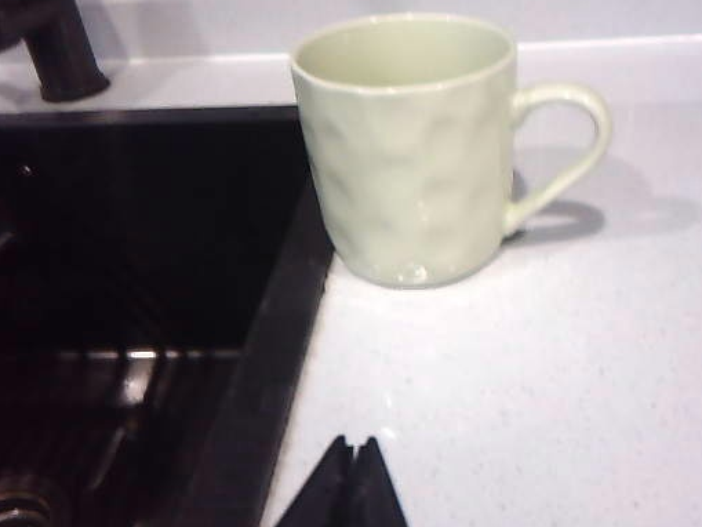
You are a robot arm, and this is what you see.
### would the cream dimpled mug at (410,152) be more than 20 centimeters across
No.

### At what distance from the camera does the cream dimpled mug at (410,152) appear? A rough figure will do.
9 inches.

